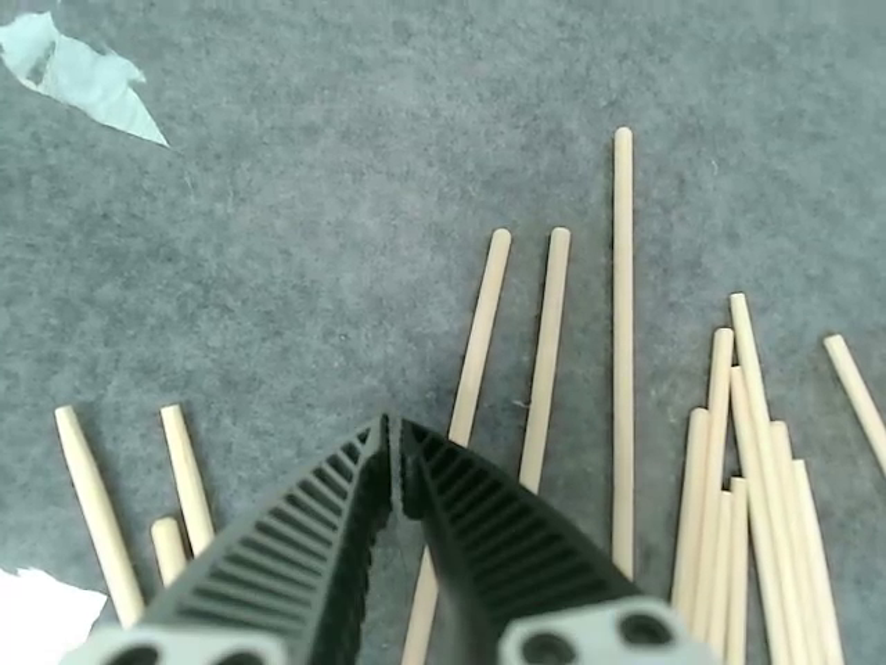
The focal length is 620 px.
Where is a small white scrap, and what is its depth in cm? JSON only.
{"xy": [50, 63], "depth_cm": 16.4}
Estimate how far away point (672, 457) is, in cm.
18.9
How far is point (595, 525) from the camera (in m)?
0.180
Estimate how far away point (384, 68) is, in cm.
18.8
